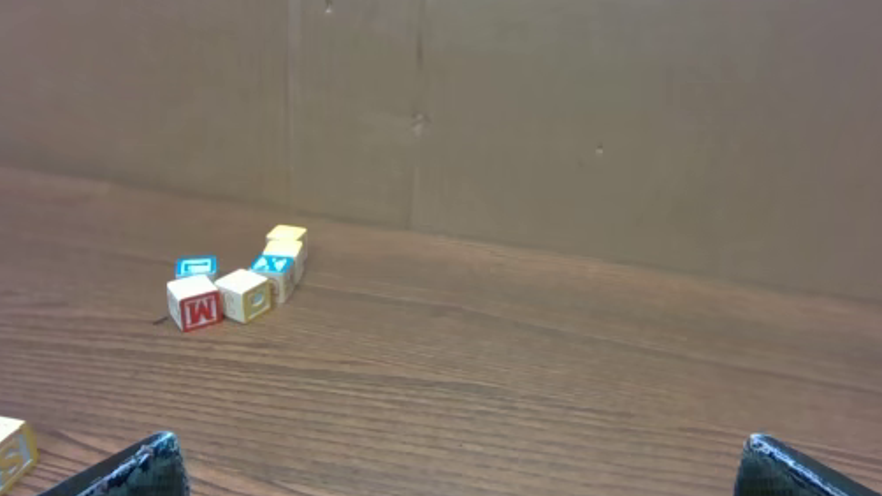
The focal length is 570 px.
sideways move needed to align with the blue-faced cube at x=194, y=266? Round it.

0.22 m left

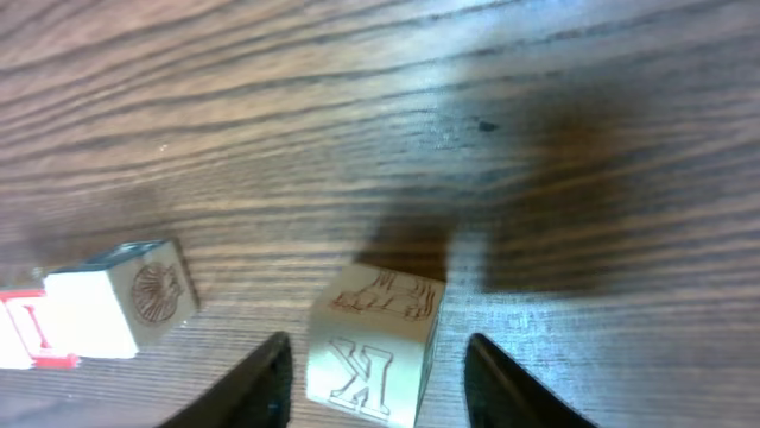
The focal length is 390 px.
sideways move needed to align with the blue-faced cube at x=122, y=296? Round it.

0.08 m left

